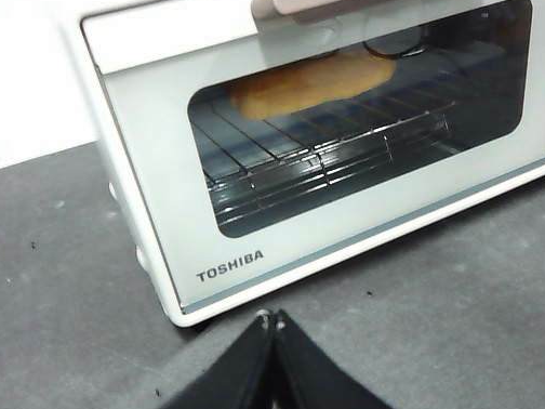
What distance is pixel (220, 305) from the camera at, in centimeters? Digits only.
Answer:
28.8
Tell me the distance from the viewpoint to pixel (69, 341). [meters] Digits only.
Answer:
0.327
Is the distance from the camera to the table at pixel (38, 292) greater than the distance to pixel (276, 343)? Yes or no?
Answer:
yes
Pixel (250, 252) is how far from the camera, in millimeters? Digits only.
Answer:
285
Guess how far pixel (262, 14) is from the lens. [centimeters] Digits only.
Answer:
22.2
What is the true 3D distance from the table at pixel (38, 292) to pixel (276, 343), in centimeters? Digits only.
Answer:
33.6
